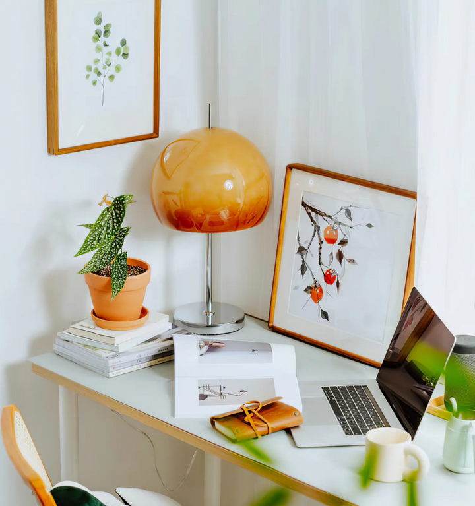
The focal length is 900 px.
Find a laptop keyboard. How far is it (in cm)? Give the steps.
Location: (355, 408)
Endpoints: (322, 386), (388, 426)
Apparent size = sqrt((388 - 322)**2 + (426 - 386)**2) = 77 px
Physical size ~ 16.7 cm
Depth = focal length * physical size / apparent size = 900 * 16.7 / 77 = 195.2 cm
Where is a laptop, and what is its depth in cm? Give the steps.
Location: (382, 392)
Endpoints: (298, 446), (447, 329)
Apparent size = sqrt((447 - 298)**2 + (446 - 329)**2) = 189 px
Physical size ~ 40.5 cm
Depth = focal length * physical size / apparent size = 900 * 40.5 / 189 = 192.9 cm
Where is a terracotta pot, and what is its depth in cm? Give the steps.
Location: (124, 297)
Endpoints: (94, 307), (150, 279)
Apparent size = sqrt((150 - 94)**2 + (307 - 279)**2) = 63 px
Physical size ~ 14.7 cm
Depth = focal length * physical size / apparent size = 900 * 14.7 / 63 = 210.0 cm
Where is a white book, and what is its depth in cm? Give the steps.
Location: (230, 375)
Endpoints: (175, 377), (295, 372)
Apparent size = sqrt((295 - 175)**2 + (377 - 372)**2) = 120 px
Physical size ~ 27.4 cm
Depth = focal length * physical size / apparent size = 900 * 27.4 / 120 = 205.5 cm
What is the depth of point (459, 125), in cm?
192.6
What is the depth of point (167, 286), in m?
2.534
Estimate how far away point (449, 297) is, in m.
1.992
